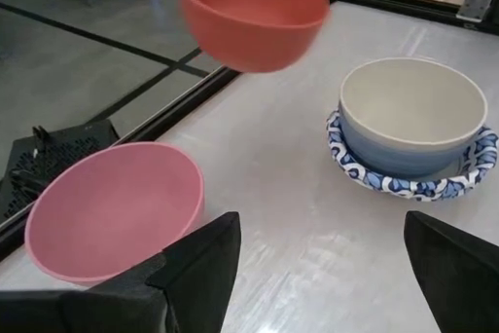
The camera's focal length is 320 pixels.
The pink bowl @ x=121, y=204 would linger in the frame longest under a pan in which direction, right or left? left
Should a planner that only sees the left half of the picture be able to grasp the blue bowl @ x=480, y=155? no
